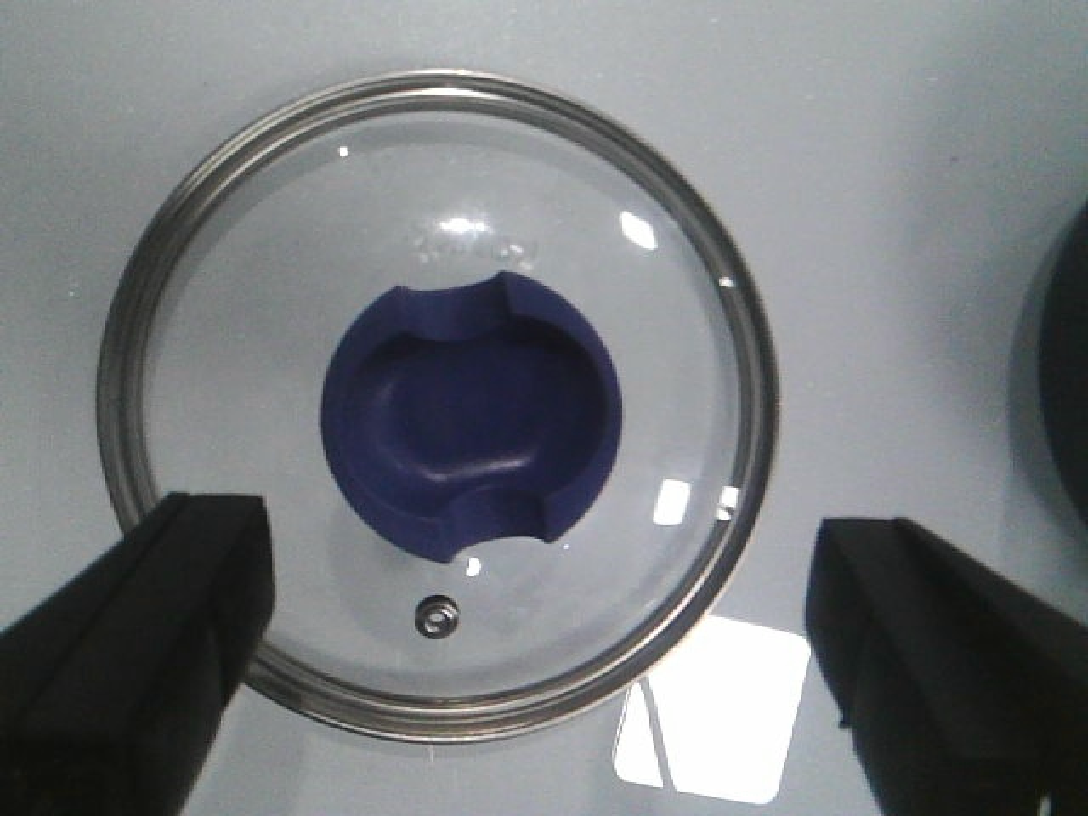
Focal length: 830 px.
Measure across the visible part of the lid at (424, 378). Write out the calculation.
Physical size ≈ 17.9 cm
Edges: (233, 138), (652, 663)
Size in pixels = sqrt((652 - 233)^2 + (663 - 138)^2) = 672 px
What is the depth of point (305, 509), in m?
0.220
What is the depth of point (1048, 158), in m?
0.255
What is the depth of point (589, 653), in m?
0.232
